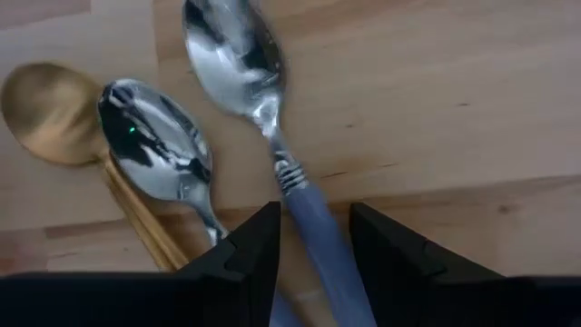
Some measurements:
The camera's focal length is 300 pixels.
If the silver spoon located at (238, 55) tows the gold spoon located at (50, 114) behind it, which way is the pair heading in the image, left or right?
right
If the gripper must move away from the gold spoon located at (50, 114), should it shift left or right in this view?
right
